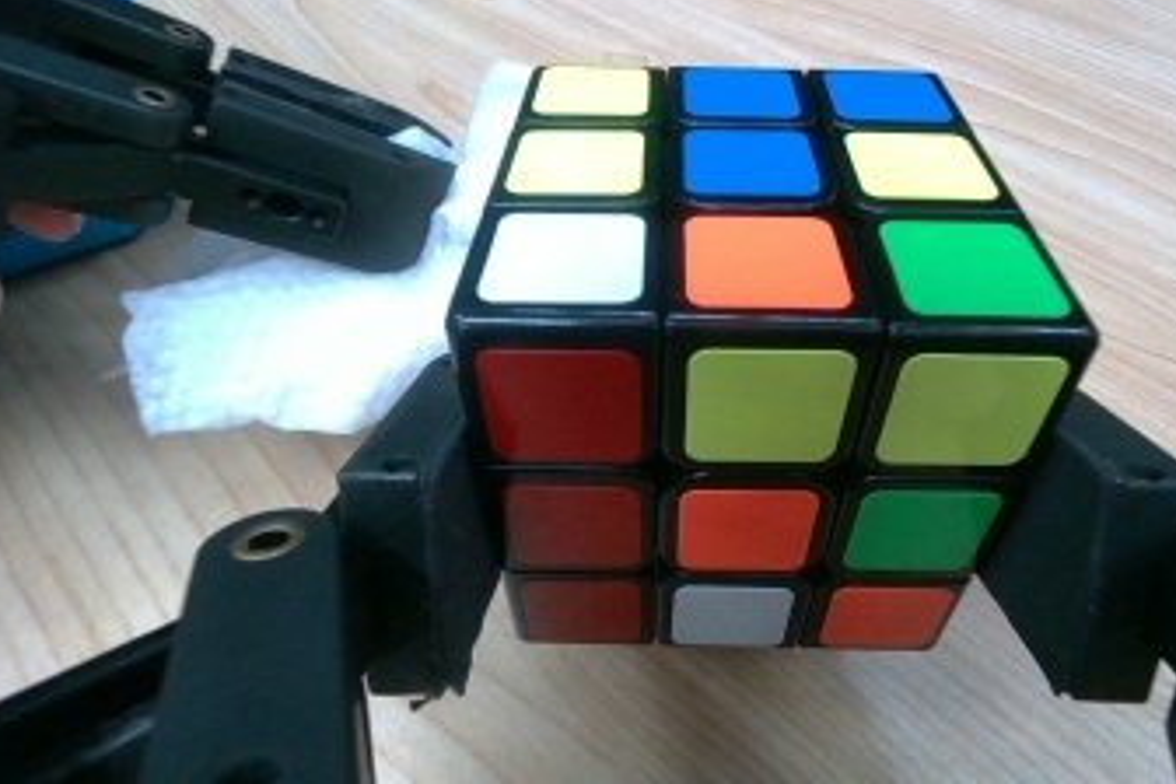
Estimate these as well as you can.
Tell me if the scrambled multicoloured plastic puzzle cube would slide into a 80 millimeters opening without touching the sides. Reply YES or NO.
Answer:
YES
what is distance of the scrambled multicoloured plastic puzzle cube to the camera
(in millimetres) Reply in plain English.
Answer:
Depth: 61 millimeters.
